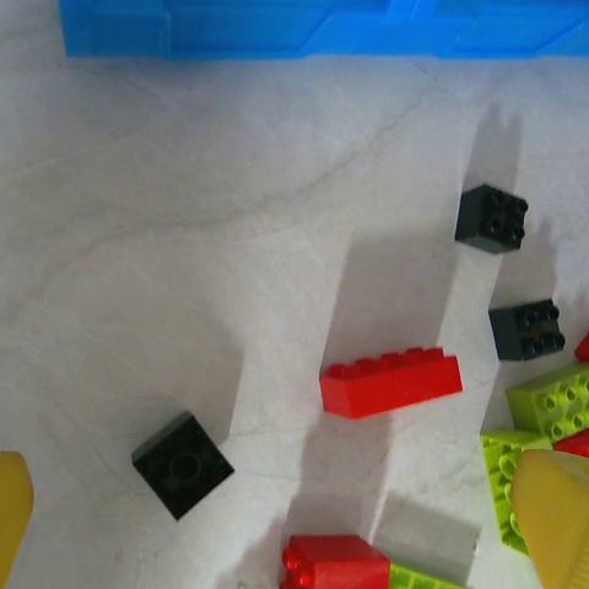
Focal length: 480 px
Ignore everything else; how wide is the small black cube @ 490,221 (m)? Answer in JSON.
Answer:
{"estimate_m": 0.037}
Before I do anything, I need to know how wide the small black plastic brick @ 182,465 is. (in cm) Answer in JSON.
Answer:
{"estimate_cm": 3.1}
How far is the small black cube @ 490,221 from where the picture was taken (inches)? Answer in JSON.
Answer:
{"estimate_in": 10.5}
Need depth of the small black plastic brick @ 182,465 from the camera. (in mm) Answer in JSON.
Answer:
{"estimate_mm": 206}
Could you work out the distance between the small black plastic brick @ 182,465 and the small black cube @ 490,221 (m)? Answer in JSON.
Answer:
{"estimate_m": 0.206}
